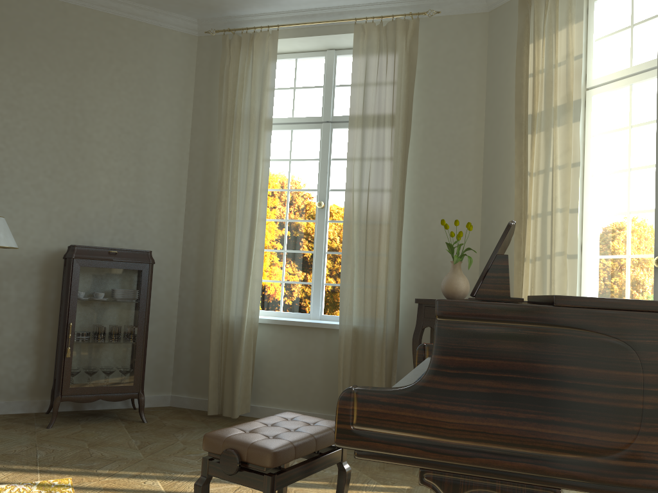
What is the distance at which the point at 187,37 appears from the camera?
213 inches

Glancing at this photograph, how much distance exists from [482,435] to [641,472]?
35 centimetres

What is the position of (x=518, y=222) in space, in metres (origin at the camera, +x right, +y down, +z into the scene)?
(1.32, -0.17, 3.97)

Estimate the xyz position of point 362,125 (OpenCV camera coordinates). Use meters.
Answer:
(0.28, -1.01, 4.73)

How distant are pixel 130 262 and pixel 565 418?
3881 millimetres

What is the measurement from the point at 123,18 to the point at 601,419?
5.18 metres

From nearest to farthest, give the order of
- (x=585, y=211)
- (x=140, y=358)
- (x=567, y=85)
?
(x=567, y=85)
(x=585, y=211)
(x=140, y=358)

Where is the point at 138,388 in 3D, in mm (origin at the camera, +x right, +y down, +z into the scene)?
(-1527, 1141, 4567)

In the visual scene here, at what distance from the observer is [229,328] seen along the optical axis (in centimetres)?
494

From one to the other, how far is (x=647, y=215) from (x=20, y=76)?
4891 millimetres

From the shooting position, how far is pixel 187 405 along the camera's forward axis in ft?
16.9

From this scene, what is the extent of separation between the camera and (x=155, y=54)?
5.26 meters

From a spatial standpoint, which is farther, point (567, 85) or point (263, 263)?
point (263, 263)

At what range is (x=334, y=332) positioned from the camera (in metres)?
4.83

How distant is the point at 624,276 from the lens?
3769mm

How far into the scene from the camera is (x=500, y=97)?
4.47 m

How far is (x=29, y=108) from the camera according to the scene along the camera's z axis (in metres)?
4.76

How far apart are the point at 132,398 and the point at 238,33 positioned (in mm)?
3461

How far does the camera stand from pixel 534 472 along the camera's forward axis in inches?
53.1

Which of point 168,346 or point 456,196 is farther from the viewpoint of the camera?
point 168,346

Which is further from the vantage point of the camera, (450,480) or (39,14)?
(39,14)

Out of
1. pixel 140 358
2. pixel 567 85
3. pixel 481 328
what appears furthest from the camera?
pixel 140 358

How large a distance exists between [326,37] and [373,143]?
118cm
